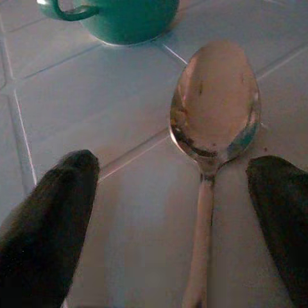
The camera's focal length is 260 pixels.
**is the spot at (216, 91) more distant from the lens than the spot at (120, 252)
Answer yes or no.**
Yes.

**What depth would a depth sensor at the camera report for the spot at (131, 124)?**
Around 13.9 centimeters.

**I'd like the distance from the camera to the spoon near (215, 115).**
Around 12.0 centimeters.

